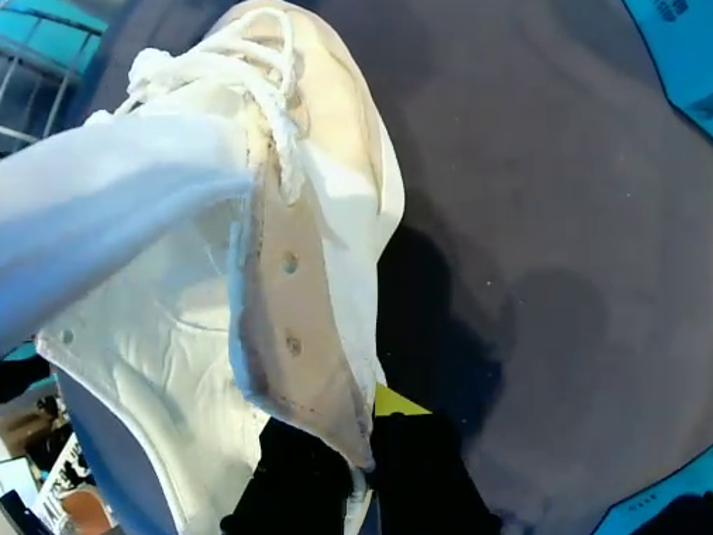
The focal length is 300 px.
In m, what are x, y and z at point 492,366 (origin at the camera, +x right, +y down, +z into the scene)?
(0.079, 0.057, 0.153)

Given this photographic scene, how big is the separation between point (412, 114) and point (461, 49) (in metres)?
0.066

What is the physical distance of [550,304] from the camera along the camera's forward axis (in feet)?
0.483

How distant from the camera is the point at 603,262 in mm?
142

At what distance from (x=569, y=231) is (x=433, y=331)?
104 mm

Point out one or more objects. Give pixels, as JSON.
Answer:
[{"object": "tongue", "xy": [61, 237]}, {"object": "laces", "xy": [265, 71]}]

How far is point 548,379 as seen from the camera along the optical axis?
0.486 feet

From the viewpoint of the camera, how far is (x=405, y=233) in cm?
15.6

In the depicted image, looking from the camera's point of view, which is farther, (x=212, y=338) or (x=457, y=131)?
(x=212, y=338)

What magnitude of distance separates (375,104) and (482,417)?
198 mm

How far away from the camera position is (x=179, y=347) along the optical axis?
18.1 centimetres

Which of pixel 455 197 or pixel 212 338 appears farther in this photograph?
pixel 212 338

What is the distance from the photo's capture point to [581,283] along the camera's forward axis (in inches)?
5.68

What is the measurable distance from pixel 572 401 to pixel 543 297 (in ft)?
0.270

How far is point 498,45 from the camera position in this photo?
143 millimetres

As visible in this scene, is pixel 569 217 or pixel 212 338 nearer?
pixel 569 217

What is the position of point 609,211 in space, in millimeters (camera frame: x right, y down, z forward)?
(165, -38, 140)

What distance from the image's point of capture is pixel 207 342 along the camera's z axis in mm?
180
